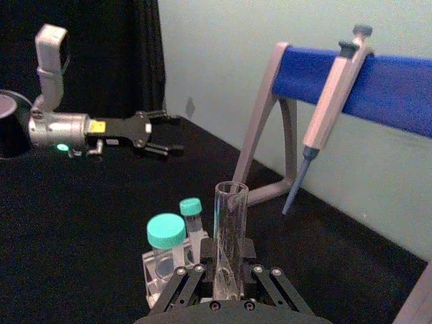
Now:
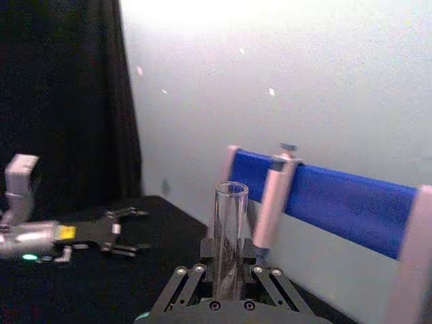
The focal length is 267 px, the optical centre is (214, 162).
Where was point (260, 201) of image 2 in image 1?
[313, 102]
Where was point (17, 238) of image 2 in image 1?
[49, 126]
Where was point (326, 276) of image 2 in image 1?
[362, 195]
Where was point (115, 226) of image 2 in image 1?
[147, 126]
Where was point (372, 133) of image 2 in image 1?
out of view
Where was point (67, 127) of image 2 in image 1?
[87, 34]
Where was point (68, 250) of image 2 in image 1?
[101, 143]
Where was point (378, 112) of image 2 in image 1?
out of view
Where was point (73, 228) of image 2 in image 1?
[104, 123]
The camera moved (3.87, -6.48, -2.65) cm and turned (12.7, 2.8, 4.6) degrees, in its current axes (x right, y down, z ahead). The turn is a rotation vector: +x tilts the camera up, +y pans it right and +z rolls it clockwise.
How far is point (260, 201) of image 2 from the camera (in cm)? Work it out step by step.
Same point in image 1: (313, 102)
Lens distortion: small
Without the rotation = (313, 102) rotated by (-12.7, -2.8, -4.6) degrees = (293, 156)
Disparity in y = 156 - 201 = -45 px
Pixels from centre = 156 - 162 = -6 px
Depth = (focal length * move down - pixels from centre * move ahead) / disparity = (267 * (-6.48) - (-6) * (-2.65)) / (-45) = (-1730.16 - 15.9) / (-45) = -1746.06 / (-45) = 38.8 cm
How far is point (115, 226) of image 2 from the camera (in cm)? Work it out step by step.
Same point in image 1: (147, 126)
Lens distortion: small
Without the rotation = (147, 126) rotated by (-12.7, -2.8, -4.6) degrees = (133, 191)
Disparity in y = 191 - 226 = -35 px
Pixels from centre = 191 - 162 = 29 px
Depth = (focal length * move down - pixels from centre * move ahead) / disparity = (267 * (-6.48) - 29 * (-2.65)) / (-35) = (-1730.16 - (-76.85)) / (-35) = -1653.31 / (-35) = 47.2 cm
